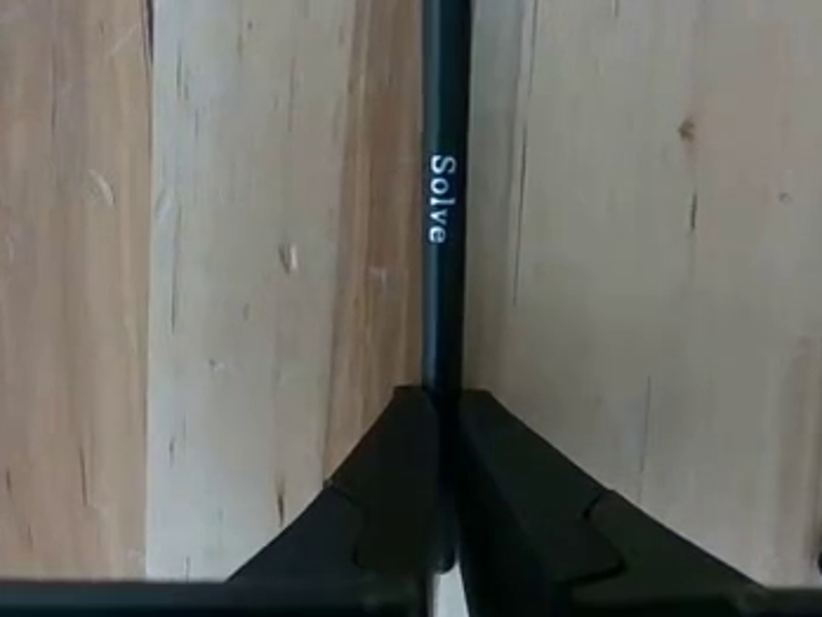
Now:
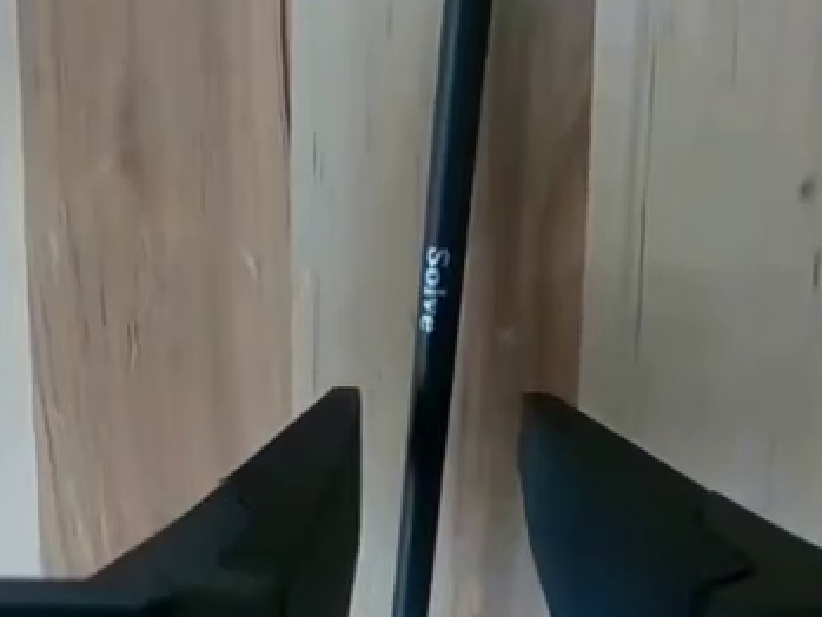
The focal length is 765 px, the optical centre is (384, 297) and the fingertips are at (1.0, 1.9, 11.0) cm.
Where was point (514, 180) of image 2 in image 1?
[394, 102]
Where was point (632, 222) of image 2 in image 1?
[512, 164]
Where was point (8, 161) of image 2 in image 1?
out of view
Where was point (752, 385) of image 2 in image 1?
[631, 334]
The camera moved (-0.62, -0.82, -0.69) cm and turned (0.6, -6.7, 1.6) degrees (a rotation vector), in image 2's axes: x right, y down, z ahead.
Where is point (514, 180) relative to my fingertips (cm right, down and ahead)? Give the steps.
Same point in image 1: (394, 102)
Lens distortion: small
Corrected for the turn = (394, 102) rotated by (-0.6, 6.7, -1.6) degrees = (478, 108)
Parallax in y = 108 - 180 = -72 px
Pixels from centre = 108 - 297 = -189 px
Depth = (focal length * move down - pixels from centre * move ahead) / parallax = (765 * (-0.82) - (-189) * (-0.69)) / (-72) = (-627.3 - 130.41) / (-72) = -757.71 / (-72) = 10.5 cm
Right of the camera = (x - centre x) * depth / focal length = (514 - 384) * 10.5 / 765 = 1.8 cm
Down from the camera = (y - centre y) * depth / focal length = (180 - 297) * 10.5 / 765 = -1.6 cm
Offset = (right, down, depth) - fingertips = (1.8, -1.6, 10.5) - (1.0, 1.9, 11.0) = (0.8, -3.5, -0.5) cm
Between the fingers? no
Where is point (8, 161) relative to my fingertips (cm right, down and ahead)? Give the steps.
Same point in image 1: out of view, so can't triangulate
Depth: about 12.1 cm
Right of the camera = (x - centre x) * depth / focal length = (8 - 384) * 12.1 / 765 = -5.9 cm
Down from the camera = (y - centre y) * depth / focal length = (161 - 297) * 12.1 / 765 = -2.2 cm
Offset = (right, down, depth) - fingertips = (-5.9, -2.2, 12.1) - (1.0, 1.9, 11.0) = (-6.9, -4.1, 1.1) cm
Between the fingers? no
